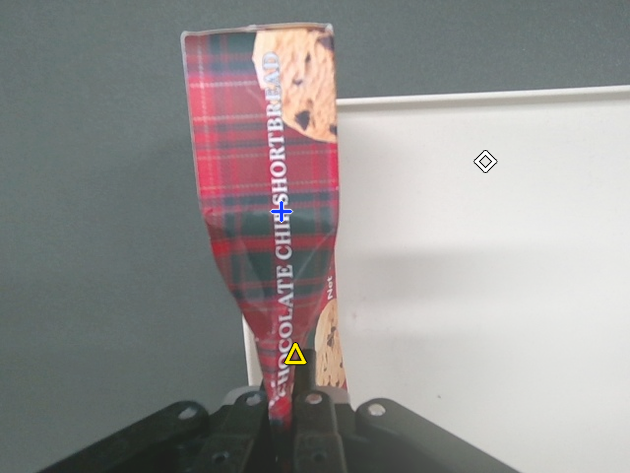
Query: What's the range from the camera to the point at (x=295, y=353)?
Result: 4.2 inches
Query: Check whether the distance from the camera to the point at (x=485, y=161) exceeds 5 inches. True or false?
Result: true
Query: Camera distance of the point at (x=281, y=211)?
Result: 3.9 inches
